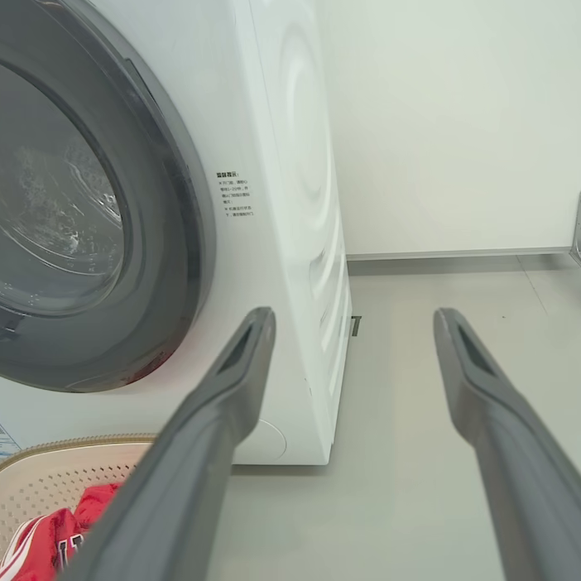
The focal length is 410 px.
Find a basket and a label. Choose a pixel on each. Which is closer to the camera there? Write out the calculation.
Basket: at (38, 480), depth ≈ 57.8 cm
Label: at (233, 186), depth ≈ 41.0 cm
Compare the depths: 41.0 < 57.8
Closer: label
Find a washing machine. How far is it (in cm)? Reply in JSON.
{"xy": [71, 165], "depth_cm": 41.9}
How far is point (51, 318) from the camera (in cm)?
48.9
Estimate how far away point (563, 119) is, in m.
0.902
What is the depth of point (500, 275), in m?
1.141
